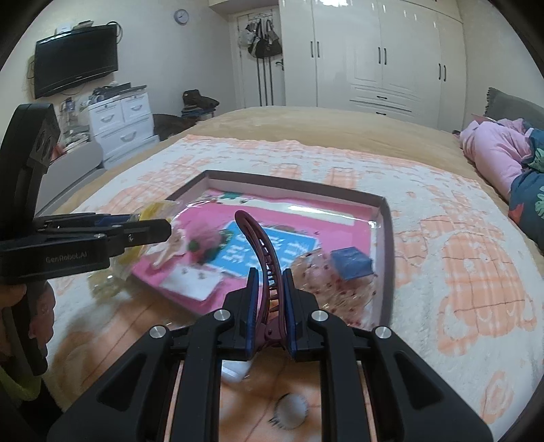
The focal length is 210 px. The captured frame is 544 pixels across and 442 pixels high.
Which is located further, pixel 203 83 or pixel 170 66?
pixel 203 83

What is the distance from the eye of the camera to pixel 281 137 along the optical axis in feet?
2.093

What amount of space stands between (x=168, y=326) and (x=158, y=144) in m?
0.830

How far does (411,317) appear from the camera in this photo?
15.4cm

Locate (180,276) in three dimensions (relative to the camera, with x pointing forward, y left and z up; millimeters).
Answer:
(207, 98, -58)

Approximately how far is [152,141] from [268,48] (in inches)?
88.03

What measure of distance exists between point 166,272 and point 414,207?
38.6 cm

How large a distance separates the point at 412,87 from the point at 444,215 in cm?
247.3

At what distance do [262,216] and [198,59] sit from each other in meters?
2.789

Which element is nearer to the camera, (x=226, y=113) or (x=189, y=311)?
(x=189, y=311)

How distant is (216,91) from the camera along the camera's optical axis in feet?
8.093

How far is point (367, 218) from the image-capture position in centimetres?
27.7

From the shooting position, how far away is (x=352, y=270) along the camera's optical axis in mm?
175

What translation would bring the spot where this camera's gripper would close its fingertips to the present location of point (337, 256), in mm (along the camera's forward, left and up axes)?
(63, -64, 4)

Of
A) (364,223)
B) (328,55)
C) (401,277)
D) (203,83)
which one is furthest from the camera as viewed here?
(203,83)

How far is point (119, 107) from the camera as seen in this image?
1.014 m

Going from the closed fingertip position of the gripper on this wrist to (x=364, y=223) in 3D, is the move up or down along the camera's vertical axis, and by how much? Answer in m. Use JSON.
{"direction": "up", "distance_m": 0.037}

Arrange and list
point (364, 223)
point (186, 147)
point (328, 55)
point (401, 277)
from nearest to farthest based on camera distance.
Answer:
point (401, 277) → point (364, 223) → point (186, 147) → point (328, 55)

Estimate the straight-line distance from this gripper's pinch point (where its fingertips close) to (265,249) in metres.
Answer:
0.021

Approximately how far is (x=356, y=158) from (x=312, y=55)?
2.286 meters

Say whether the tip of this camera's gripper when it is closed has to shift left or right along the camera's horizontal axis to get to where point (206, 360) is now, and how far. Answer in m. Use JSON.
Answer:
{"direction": "left", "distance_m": 0.020}

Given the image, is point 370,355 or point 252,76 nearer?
point 370,355

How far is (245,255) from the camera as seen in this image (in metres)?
0.238

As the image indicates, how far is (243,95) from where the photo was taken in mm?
2916

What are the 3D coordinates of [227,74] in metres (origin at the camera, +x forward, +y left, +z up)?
(2.568, 0.662, 2.287)

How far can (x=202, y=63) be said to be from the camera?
6.635 ft

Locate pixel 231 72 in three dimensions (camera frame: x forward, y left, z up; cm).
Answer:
(263.1, 62.2, 239.2)
